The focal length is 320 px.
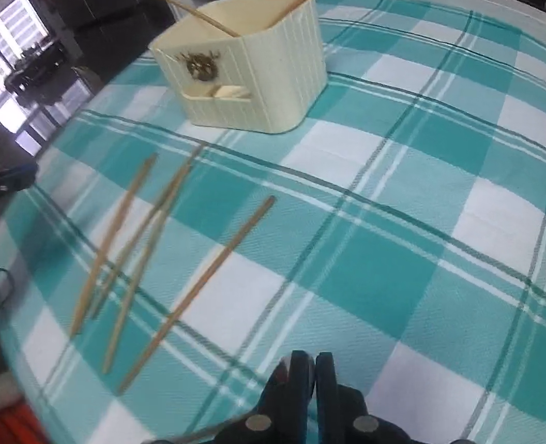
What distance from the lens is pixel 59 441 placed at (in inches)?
8.46

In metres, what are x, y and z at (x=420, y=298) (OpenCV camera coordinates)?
(0.108, 0.054, 0.210)

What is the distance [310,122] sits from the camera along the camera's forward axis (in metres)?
0.336

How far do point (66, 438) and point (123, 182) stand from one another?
0.987ft

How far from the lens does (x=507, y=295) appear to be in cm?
19.0

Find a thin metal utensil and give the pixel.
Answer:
(211, 429)

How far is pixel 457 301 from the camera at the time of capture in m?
0.200

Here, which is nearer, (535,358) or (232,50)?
(535,358)

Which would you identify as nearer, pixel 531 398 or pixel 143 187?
pixel 531 398

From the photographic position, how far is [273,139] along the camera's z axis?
1.098ft

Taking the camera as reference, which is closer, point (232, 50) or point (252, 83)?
point (232, 50)

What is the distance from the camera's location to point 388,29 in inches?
16.77

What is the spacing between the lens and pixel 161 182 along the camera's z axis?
1.131ft

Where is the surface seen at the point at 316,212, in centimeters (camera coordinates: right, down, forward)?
(3.7, -0.8, 27.2)

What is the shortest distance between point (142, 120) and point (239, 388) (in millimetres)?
395

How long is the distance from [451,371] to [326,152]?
0.740ft

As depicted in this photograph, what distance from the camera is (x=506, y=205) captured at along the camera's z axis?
22.7 cm

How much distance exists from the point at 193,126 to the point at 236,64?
0.452 ft
